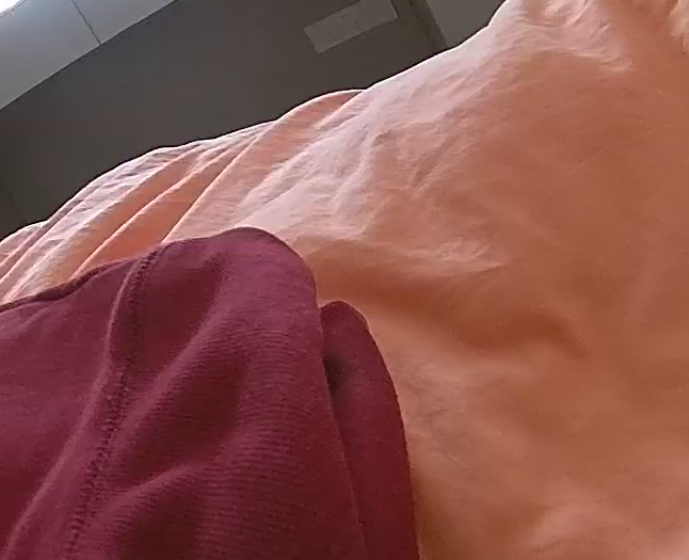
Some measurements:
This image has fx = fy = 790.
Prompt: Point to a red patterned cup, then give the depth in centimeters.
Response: no red patterned cup visible

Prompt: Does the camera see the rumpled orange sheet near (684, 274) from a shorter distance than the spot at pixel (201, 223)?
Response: yes

